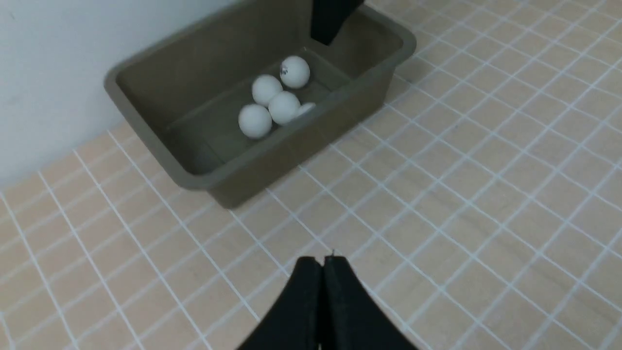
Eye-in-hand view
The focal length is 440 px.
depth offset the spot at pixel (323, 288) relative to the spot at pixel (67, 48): -40.2 cm.
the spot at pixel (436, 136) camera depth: 51.8 cm.
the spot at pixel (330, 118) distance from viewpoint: 47.3 cm.
